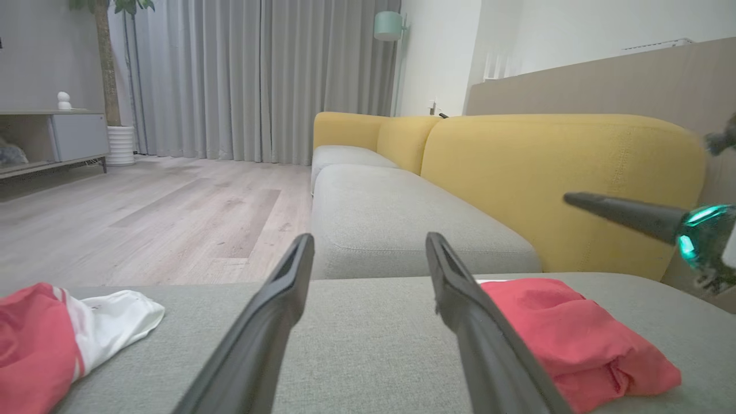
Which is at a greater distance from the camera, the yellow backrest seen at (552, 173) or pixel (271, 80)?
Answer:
pixel (271, 80)
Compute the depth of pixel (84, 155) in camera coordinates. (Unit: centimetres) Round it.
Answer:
203
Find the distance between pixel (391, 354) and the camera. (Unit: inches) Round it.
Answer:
10
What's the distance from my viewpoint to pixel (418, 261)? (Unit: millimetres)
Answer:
617
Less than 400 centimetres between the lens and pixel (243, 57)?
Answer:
yes
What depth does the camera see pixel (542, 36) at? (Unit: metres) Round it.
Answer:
1.56
